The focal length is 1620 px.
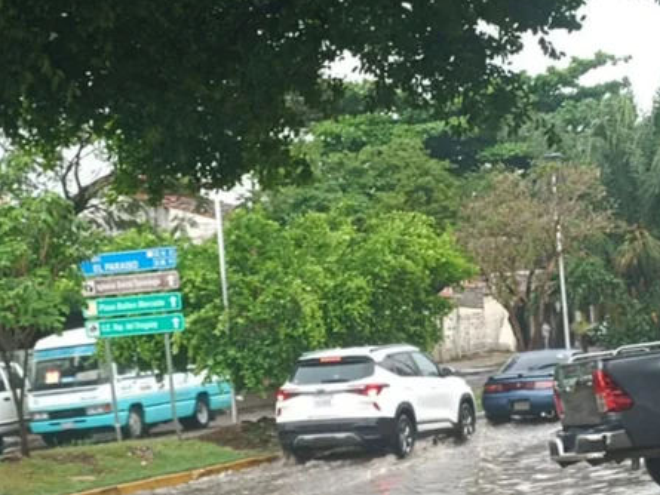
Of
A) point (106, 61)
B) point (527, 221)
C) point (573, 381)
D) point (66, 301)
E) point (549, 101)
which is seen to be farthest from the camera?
point (549, 101)

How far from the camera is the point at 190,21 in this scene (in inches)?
444

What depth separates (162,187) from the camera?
13365 mm

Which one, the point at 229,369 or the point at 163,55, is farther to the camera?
the point at 229,369

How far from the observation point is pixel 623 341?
43.1 metres

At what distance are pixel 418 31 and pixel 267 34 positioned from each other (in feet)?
3.49

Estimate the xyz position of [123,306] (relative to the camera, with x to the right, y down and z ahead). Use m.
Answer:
(-3.42, 0.97, 26.85)

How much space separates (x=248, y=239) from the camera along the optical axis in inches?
1185

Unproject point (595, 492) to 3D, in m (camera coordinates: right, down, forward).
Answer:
(2.84, 2.63, 17.37)

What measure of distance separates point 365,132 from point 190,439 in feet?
89.0

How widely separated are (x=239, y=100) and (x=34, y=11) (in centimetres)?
200

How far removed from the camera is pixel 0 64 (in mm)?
9747

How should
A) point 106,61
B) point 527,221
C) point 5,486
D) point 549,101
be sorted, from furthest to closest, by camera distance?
point 549,101 → point 527,221 → point 5,486 → point 106,61

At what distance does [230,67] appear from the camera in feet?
37.4

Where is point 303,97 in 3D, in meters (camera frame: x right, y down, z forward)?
(-0.20, -1.14, 12.30)

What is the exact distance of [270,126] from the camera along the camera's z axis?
40.2 ft

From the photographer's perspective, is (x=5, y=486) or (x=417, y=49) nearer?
(x=417, y=49)

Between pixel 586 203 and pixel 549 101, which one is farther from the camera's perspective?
pixel 549 101

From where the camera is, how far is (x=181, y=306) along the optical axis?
90.8 feet

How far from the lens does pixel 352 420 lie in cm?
2421

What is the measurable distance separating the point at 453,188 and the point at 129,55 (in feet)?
134

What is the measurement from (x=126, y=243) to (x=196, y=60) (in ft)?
63.4

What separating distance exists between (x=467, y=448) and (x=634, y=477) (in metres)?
7.21
